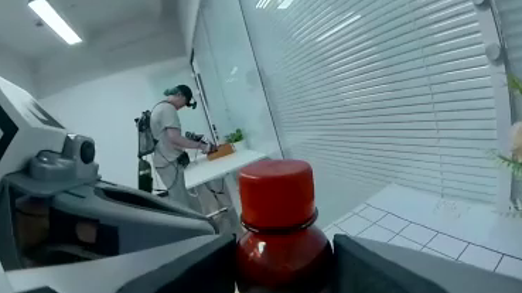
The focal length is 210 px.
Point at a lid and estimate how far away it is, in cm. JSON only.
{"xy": [276, 190], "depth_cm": 9.1}
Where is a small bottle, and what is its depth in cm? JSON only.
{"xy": [286, 259], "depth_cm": 8.9}
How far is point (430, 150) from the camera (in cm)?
48.8
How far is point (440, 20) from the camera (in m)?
0.38
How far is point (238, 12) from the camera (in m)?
1.31
